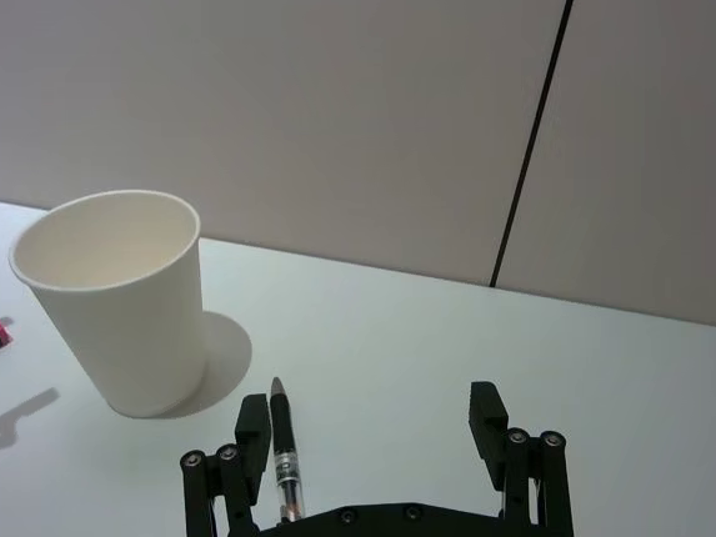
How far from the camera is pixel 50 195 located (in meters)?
0.468

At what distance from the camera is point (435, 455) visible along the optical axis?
0.978 feet

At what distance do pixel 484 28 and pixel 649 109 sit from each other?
0.116 meters

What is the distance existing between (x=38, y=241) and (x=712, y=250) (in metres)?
0.436

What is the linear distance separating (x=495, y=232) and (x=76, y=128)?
0.361 meters

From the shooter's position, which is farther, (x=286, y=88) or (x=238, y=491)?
(x=286, y=88)

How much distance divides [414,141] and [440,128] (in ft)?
0.070

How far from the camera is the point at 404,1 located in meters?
0.299

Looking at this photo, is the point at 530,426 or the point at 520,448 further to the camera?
the point at 530,426

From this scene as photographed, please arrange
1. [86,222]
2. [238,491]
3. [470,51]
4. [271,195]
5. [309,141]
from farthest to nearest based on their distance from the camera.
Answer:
[271,195] → [309,141] → [470,51] → [86,222] → [238,491]

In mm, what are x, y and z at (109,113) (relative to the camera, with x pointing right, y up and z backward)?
(-204, 128, -398)

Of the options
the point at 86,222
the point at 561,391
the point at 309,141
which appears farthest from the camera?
the point at 309,141

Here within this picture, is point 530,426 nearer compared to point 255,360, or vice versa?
point 530,426

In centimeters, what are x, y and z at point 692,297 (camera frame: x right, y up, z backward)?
(26.1, -2.3, -38.2)

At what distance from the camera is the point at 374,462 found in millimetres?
292

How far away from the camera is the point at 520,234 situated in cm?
38.2

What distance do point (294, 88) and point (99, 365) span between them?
22.2 centimetres

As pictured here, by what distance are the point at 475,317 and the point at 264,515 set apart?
213 mm

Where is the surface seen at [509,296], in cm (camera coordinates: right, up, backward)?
(12.7, -2.3, -41.2)

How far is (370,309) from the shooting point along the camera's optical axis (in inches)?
15.52

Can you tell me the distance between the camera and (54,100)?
15.79 inches

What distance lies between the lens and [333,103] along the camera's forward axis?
1.151 feet

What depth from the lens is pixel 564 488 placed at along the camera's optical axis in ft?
0.433
